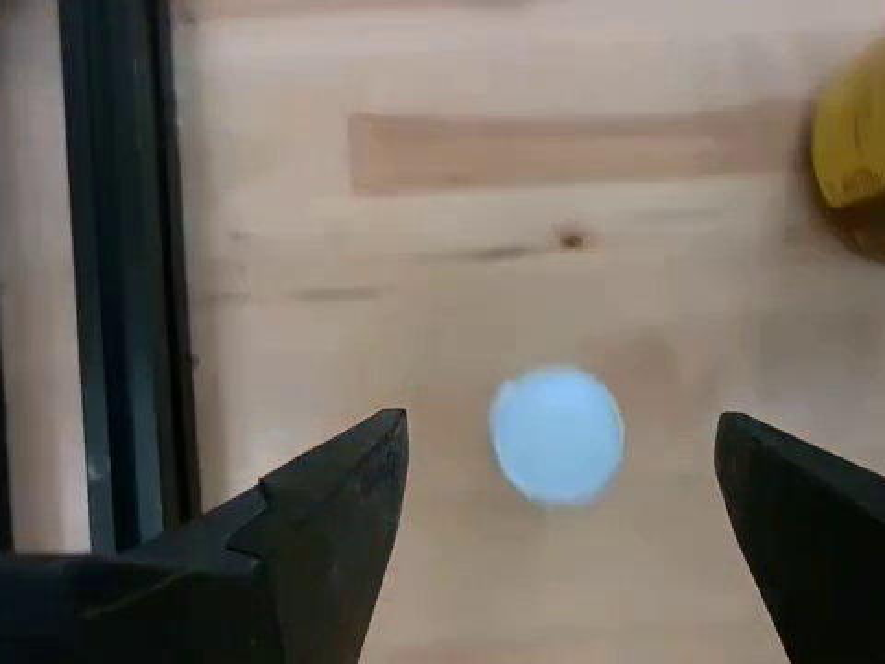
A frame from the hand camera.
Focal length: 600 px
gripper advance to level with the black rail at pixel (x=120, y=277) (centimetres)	5.3
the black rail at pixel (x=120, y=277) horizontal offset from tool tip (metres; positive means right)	-0.114
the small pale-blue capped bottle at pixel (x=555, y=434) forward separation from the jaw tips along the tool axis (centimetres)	0.8
